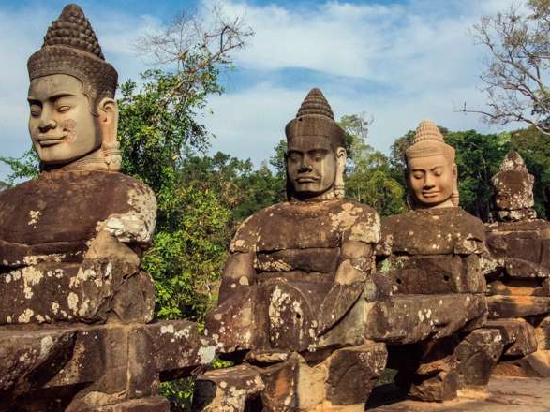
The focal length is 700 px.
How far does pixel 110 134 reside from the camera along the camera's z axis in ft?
15.0

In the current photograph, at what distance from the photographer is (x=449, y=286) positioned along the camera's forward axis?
7010 millimetres

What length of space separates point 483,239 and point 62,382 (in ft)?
15.9

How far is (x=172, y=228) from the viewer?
11333 millimetres

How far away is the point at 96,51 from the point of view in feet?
15.1

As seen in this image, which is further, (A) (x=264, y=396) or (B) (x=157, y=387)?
(A) (x=264, y=396)

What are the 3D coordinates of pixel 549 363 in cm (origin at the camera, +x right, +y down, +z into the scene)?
(368, 212, 933)

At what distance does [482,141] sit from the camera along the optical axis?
111 ft

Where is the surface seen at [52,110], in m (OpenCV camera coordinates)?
(-1.38, -0.59, 4.41)

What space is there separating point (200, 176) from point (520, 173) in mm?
18657

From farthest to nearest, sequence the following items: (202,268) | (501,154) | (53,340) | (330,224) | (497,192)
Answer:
(501,154) > (202,268) > (497,192) > (330,224) > (53,340)

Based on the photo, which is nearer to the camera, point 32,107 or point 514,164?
point 32,107

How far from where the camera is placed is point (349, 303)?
5343 millimetres

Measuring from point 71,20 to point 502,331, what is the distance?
5.98 metres

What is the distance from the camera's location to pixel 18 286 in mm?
4029

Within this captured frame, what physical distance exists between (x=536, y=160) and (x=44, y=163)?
3338 cm

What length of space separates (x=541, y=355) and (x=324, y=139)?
520 cm

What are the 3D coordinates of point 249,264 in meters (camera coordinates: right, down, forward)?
(-0.21, 0.49, 5.85)

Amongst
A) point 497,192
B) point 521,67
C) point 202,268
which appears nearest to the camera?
point 497,192

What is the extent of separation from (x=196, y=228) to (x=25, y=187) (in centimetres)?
685

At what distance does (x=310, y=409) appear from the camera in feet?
17.2

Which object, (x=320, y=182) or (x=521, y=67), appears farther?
(x=521, y=67)

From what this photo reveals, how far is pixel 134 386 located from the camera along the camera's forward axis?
3893 mm
